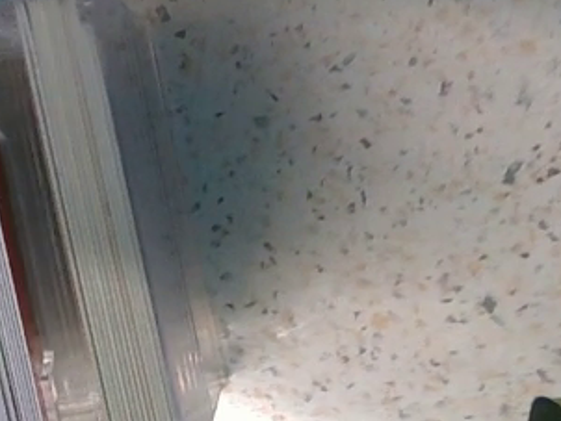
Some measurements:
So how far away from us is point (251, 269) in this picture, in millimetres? 196mm
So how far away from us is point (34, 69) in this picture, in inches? 4.7in
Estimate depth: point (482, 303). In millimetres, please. 179mm
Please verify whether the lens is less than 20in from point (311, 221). yes
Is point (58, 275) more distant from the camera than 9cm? yes
